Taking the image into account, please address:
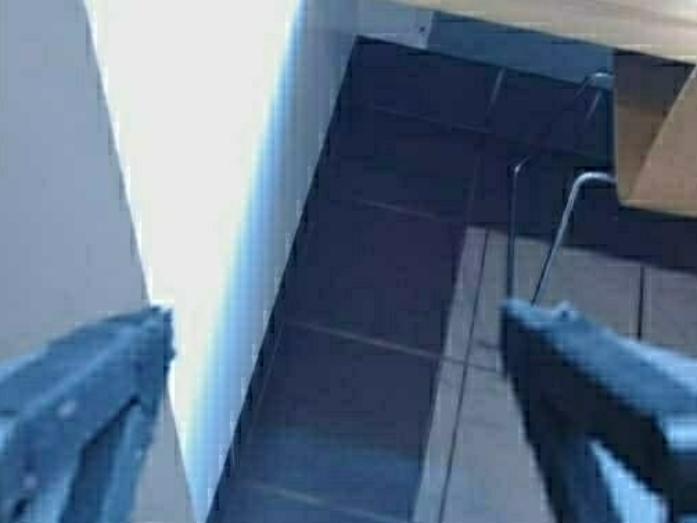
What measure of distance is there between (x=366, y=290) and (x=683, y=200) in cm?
58.1

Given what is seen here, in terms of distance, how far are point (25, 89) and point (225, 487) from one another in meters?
0.911

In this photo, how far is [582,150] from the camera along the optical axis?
1.647 metres

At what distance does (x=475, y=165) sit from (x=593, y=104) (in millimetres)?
227

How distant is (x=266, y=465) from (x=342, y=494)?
0.391 feet

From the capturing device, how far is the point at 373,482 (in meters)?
1.338

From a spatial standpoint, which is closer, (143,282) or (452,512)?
(143,282)

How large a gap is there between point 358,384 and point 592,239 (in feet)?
1.646

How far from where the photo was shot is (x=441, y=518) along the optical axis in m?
1.322

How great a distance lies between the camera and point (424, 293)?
1509 mm

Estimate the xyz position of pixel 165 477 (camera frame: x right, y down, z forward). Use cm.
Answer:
(-19.0, 22.4, 94.5)

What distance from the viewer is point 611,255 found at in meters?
1.579

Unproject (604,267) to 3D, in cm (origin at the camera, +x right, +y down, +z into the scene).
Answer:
(43.9, 0.9, 156.7)

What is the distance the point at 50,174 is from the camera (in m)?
0.538

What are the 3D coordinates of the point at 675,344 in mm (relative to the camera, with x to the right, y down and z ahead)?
(536, 136, 1496)

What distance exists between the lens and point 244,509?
50.88 inches

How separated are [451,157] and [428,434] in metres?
0.531

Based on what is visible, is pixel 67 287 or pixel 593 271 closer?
pixel 67 287

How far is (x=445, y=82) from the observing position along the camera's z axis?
1627 mm

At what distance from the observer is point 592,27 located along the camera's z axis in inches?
38.32
